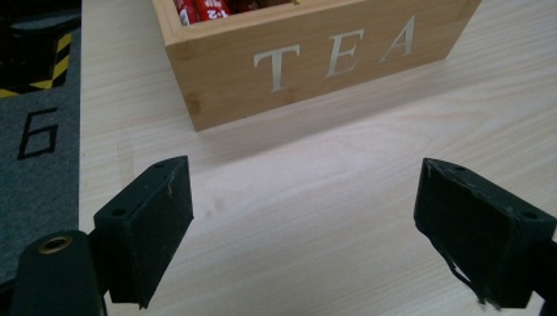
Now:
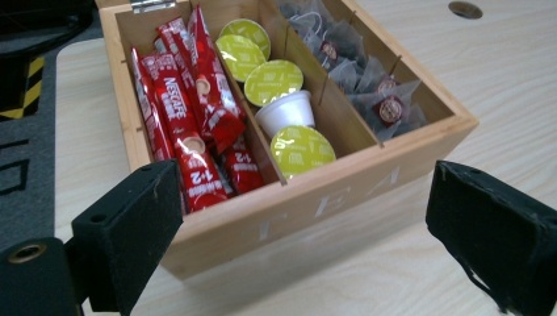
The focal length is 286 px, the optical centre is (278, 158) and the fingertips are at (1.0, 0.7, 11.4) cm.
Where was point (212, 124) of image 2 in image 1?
out of view
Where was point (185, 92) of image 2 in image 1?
out of view
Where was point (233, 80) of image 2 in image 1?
out of view
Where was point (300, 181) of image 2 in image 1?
[311, 1]
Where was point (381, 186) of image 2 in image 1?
[395, 51]
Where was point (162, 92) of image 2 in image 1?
out of view
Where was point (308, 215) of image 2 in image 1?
[320, 66]
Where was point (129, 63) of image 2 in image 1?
out of view
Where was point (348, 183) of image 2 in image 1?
[361, 21]
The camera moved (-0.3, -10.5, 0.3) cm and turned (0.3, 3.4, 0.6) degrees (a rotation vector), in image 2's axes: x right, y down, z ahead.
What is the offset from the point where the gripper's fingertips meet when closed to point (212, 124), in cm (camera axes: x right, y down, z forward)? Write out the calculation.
Match in image 1: out of view, so can't triangulate
Depth ≈ 18.2 cm
Right of the camera = (x - centre x) · depth / focal length = (212 - 278) · 18.2 / 286 = -4.2 cm
Down from the camera = (y - centre y) · depth / focal length = (124 - 158) · 18.2 / 286 = -2.2 cm
From the fingertips = (right, down, depth) - fingertips = (-4.2, -2.2, 18.2) - (1.0, 0.7, 11.4) = (-5.2, -2.9, 6.8) cm
If I closed now, would that point be between the fingertips? no
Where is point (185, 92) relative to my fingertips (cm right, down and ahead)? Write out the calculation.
Match in image 1: out of view, so can't triangulate
Depth ≈ 21.4 cm
Right of the camera = (x - centre x) · depth / focal length = (185 - 278) · 21.4 / 286 = -7.0 cm
Down from the camera = (y - centre y) · depth / focal length = (92 - 158) · 21.4 / 286 = -4.9 cm
From the fingertips = (right, down, depth) - fingertips = (-7.0, -4.9, 21.4) - (1.0, 0.7, 11.4) = (-8.0, -5.6, 10.0) cm
If I closed now, would that point be between the fingertips? no
